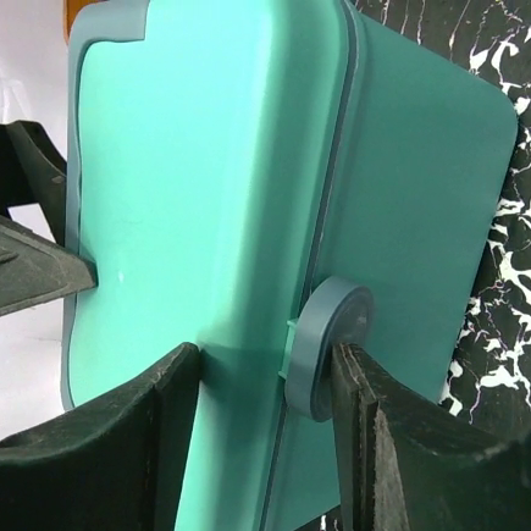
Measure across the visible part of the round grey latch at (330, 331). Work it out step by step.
True size ~ 4.4 cm
Endpoints: (295, 411), (352, 282)
Apparent size = sqrt((352 - 295)**2 + (411 - 282)**2) = 141 px
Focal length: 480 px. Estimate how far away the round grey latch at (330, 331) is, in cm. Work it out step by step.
Distance = focal length * true size / apparent size = 480 * 4.4 / 141 = 15.0 cm
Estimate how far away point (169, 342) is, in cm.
16.6
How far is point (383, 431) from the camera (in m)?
0.079
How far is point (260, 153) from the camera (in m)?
0.130
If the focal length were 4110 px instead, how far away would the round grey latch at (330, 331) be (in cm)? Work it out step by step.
Distance = focal length * true size / apparent size = 4110 * 4.4 / 141 = 128.3 cm
